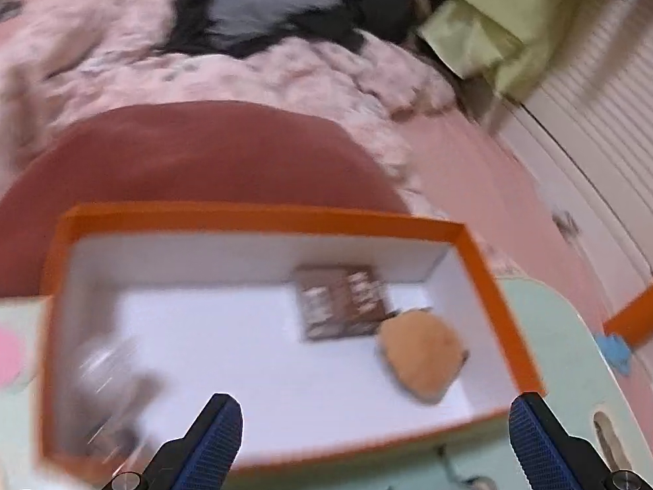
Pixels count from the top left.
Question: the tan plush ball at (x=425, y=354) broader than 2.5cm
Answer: Yep.

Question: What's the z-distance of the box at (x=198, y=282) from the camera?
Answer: 8.9in from the camera.

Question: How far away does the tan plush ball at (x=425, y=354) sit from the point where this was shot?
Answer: 9.4in from the camera.

